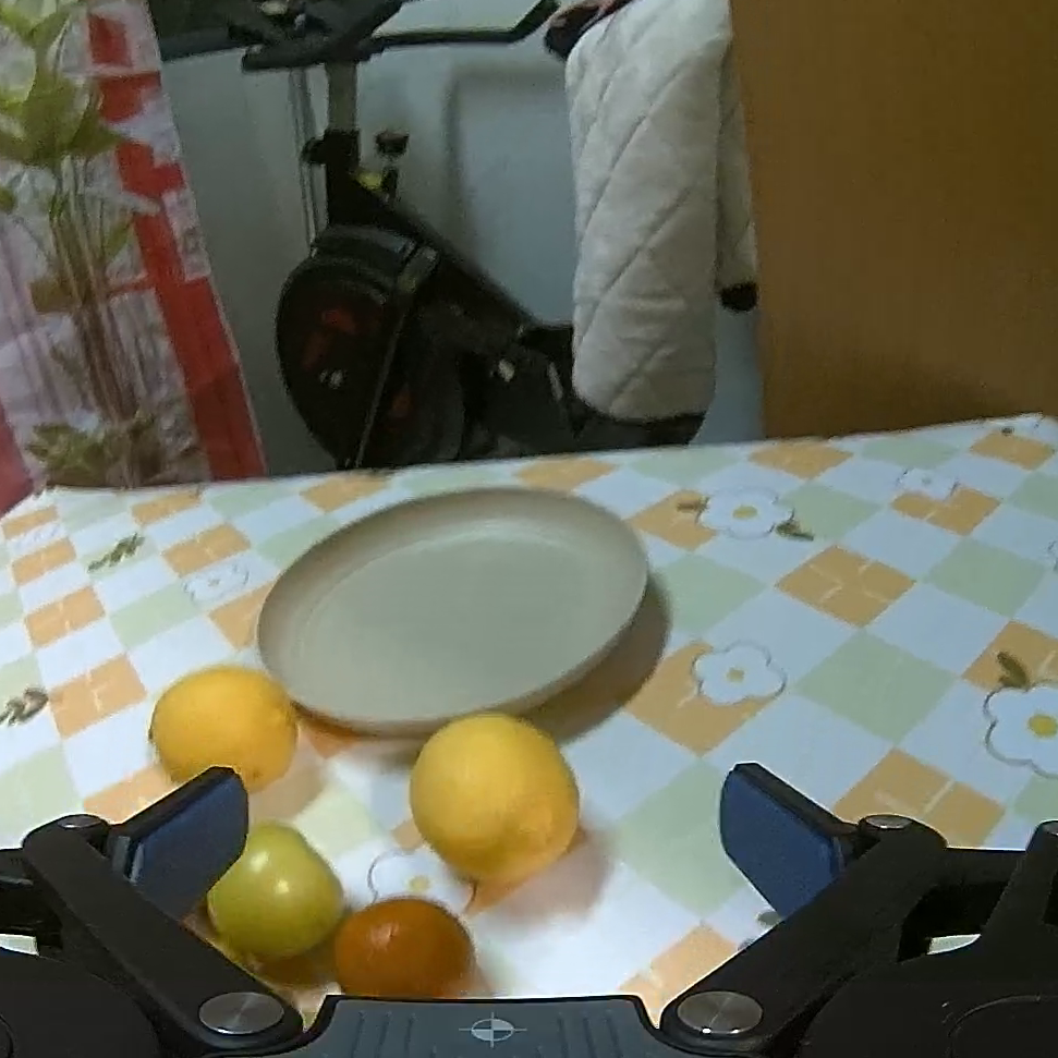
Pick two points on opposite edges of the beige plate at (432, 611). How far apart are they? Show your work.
Actual span ≈ 19.4 cm
Opposite edges: (261, 652), (646, 563)
Span in pixels = sqrt((646 - 261)^2 + (652 - 563)^2) = 395 px
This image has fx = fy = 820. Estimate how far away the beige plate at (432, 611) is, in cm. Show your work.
Distance = focal length * actual span / span in pixels = 820 * 19.4 / 395 = 40.3 cm
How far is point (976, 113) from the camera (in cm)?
43.1
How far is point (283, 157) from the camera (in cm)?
151.6
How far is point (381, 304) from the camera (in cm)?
129.3
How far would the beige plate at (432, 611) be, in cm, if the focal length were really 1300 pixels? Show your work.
Distance = focal length * actual span / span in pixels = 1300 * 19.4 / 395 = 63.8 cm
